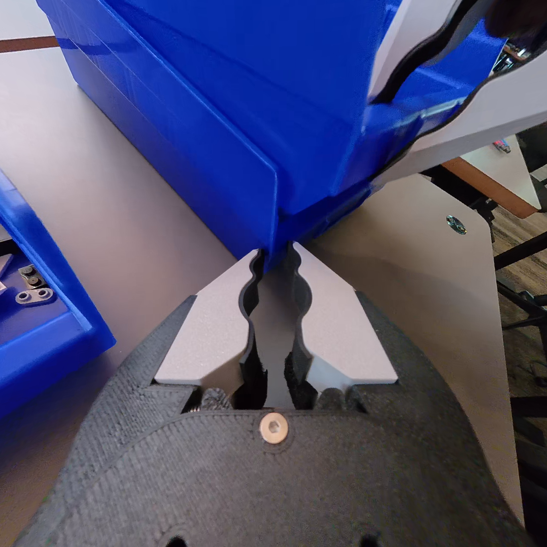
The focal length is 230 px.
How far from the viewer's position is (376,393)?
0.060 metres

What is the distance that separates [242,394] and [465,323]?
24.4 cm

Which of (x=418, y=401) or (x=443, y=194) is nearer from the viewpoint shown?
(x=418, y=401)

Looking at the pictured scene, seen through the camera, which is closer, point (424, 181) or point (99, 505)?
point (99, 505)

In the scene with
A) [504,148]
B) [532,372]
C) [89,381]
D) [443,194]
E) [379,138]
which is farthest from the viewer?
[532,372]

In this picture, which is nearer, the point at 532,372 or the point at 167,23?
the point at 167,23

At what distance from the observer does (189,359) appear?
6.9 centimetres

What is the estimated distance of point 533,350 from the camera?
1.451 metres

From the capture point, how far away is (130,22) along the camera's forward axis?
0.120 m

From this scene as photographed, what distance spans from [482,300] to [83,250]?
0.394m

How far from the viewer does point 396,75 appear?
0.096 m

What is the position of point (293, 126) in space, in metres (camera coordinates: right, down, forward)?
(0.008, -0.055, 0.087)

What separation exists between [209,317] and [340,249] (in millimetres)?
184

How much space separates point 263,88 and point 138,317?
142 mm

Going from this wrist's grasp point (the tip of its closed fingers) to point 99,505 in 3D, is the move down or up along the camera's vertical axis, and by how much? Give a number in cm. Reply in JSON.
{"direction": "down", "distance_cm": 5.7}

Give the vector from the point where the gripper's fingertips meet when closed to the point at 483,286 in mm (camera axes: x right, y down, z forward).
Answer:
(261, 32, 133)

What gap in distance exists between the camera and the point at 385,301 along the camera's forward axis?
0.729ft

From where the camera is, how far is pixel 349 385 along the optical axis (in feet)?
0.207

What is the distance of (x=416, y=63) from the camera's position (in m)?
0.096

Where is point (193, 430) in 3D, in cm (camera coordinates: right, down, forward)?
(-1.7, 3.4, 5.0)

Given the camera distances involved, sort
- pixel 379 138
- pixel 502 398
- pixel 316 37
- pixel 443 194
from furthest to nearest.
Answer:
pixel 443 194
pixel 502 398
pixel 379 138
pixel 316 37

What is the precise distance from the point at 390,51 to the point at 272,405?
190mm

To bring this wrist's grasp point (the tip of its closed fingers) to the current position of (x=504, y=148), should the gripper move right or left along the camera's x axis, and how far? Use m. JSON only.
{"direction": "right", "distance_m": 0.629}

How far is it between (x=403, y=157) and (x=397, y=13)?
5.4cm

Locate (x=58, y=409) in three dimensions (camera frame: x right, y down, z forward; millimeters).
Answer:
(-109, 69, 116)

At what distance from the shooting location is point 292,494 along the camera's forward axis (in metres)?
0.041

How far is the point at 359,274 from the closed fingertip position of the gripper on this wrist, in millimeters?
116
